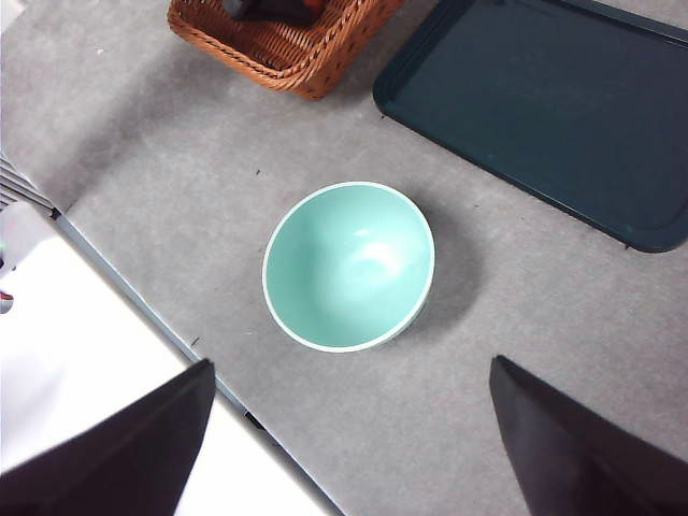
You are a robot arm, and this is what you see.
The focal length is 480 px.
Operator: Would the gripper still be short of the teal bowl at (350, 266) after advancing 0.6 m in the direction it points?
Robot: No
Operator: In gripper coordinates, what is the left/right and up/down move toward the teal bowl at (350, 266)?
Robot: Left by 0.002 m; down by 0.073 m
